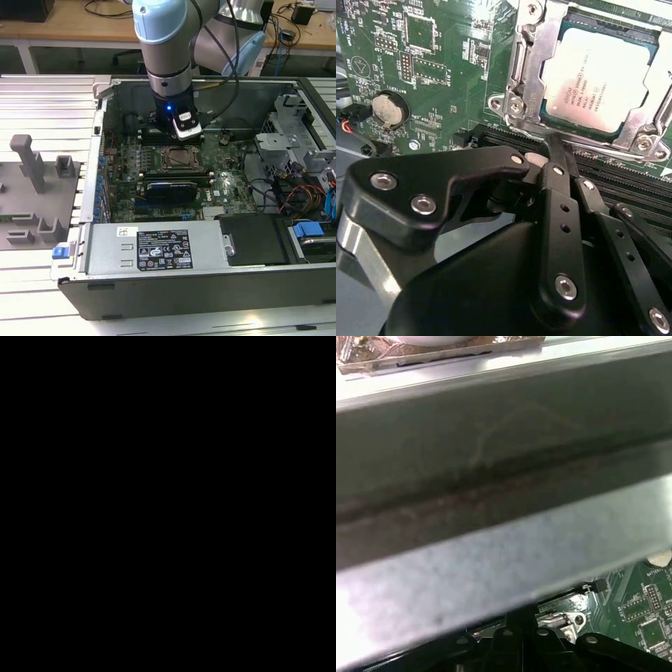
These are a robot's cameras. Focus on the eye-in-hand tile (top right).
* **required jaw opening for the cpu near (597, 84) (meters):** 0.04
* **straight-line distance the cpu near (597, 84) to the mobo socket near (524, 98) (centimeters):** 4
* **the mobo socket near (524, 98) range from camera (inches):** 6
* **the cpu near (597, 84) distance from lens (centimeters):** 13
